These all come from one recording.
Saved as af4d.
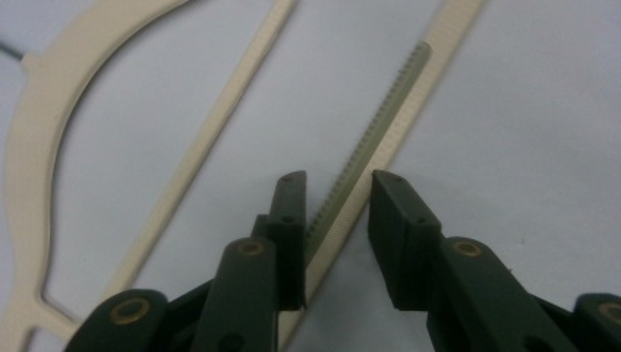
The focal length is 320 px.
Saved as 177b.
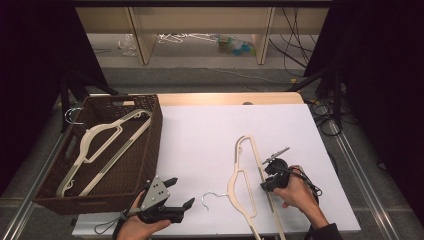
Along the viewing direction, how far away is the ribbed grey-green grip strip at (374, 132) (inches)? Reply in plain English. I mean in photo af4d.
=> 4.4 inches or so.
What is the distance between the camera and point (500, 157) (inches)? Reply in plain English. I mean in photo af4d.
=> I'd estimate 4.2 inches.
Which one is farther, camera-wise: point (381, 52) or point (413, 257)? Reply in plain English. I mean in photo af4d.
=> Point (381, 52) sits farther back.
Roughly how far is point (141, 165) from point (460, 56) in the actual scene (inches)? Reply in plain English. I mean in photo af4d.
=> I get 4.7 inches.
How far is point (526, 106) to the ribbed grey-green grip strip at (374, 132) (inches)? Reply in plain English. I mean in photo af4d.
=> I'd say 2.1 inches.
